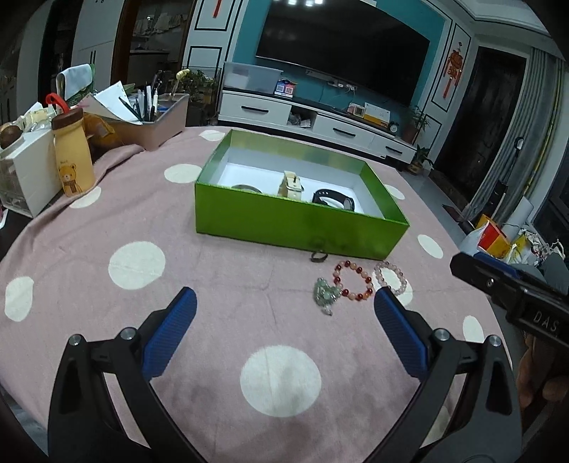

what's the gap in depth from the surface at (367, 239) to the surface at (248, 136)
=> The depth of the surface at (248, 136) exceeds that of the surface at (367, 239) by 10.1 centimeters.
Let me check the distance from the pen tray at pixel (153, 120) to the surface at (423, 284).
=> Measured point to point, the pen tray at pixel (153, 120) and the surface at (423, 284) are 61.0 centimeters apart.
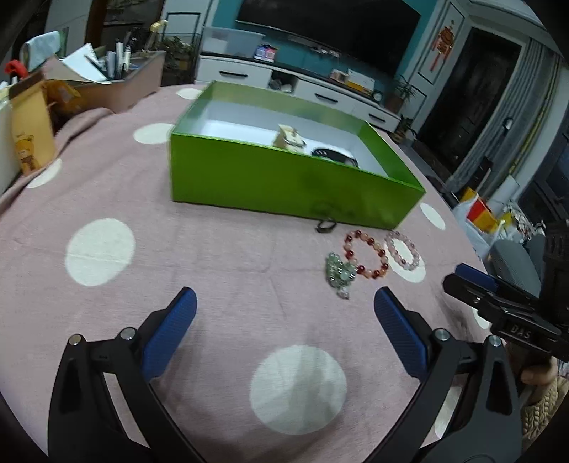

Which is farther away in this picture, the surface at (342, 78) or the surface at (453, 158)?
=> Of the surface at (342, 78) and the surface at (453, 158), the one with the larger depth is the surface at (453, 158).
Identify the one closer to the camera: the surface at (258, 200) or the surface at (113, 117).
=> Between the surface at (113, 117) and the surface at (258, 200), the nearer to the camera turns out to be the surface at (258, 200).
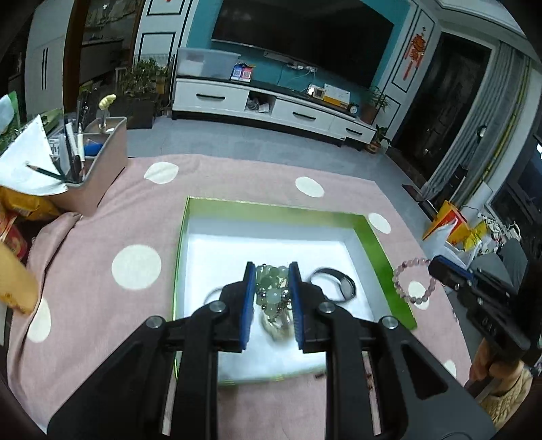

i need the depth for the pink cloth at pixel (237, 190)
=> Seen from the camera, the pink cloth at pixel (237, 190) lies at a depth of 39.0 centimeters.
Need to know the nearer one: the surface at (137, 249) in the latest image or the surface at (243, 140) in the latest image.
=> The surface at (137, 249) in the latest image and the surface at (243, 140) in the latest image differ in depth, and the closer of them is the surface at (137, 249) in the latest image.
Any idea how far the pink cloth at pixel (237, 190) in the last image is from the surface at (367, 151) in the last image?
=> The distance separating the pink cloth at pixel (237, 190) in the last image and the surface at (367, 151) in the last image is roughly 243.6 centimeters.
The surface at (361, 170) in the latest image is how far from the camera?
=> The distance from the camera to the surface at (361, 170) in the latest image comes out to 185.0 centimeters.
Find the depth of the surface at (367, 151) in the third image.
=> Along the camera's viewing axis, the surface at (367, 151) in the third image is 232.9 centimeters out.
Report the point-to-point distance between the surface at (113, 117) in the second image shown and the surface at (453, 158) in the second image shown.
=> The surface at (113, 117) in the second image shown and the surface at (453, 158) in the second image shown sit about 302.5 centimeters from each other.
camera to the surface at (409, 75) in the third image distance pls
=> Measured from the camera, the surface at (409, 75) in the third image is 171.0 centimeters away.
